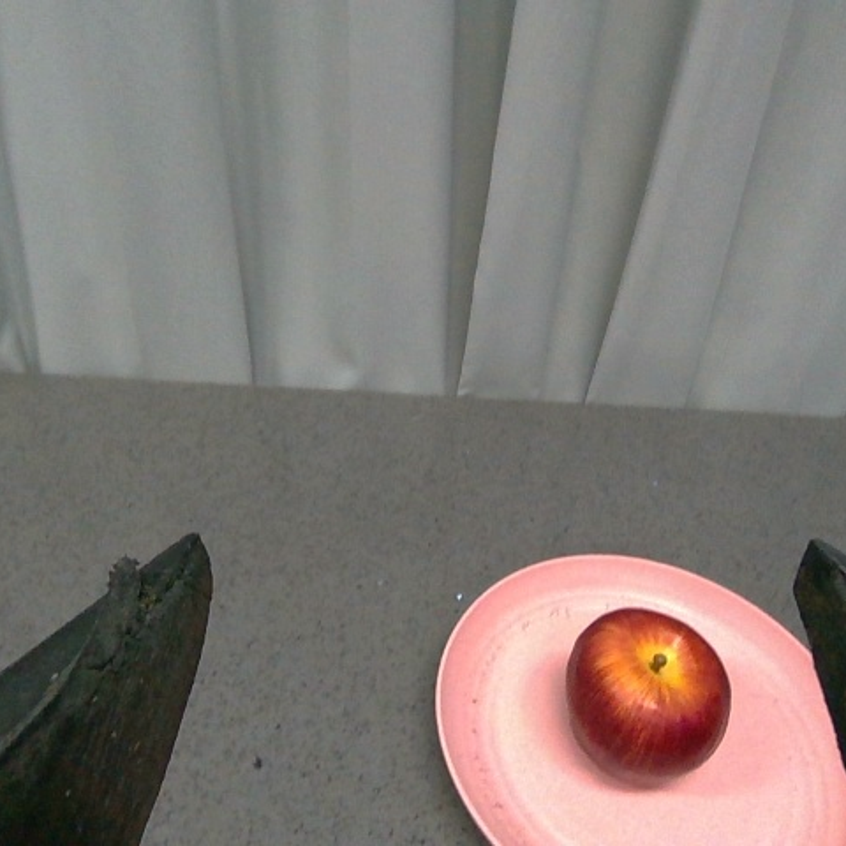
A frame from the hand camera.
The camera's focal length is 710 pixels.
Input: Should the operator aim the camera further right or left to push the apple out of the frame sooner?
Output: left
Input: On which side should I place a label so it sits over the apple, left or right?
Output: right
